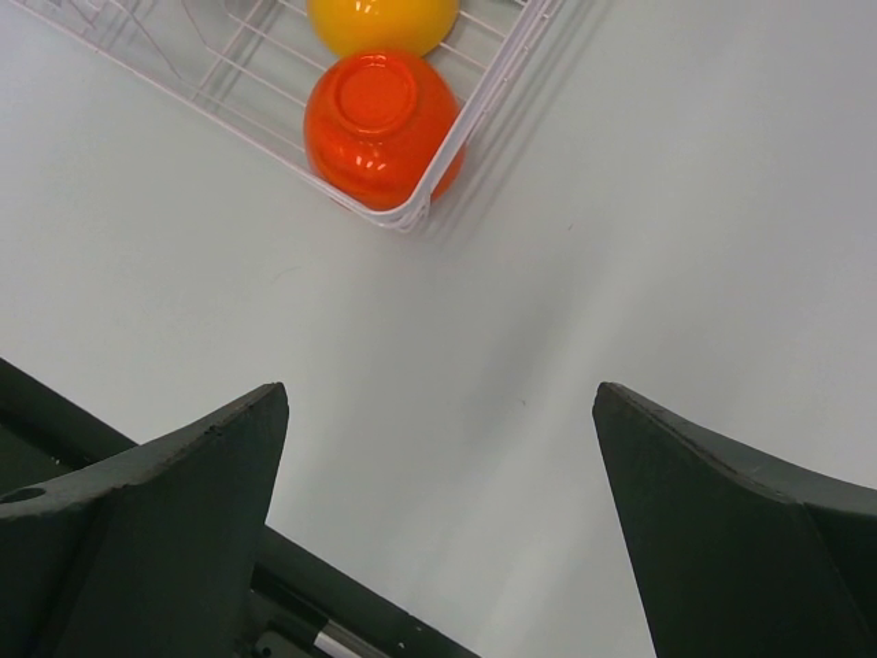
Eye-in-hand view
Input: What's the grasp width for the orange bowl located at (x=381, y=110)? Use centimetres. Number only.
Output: 8.5
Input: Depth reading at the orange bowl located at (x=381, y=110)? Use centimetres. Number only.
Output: 32.4
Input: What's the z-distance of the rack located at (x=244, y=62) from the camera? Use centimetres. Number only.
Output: 41.4
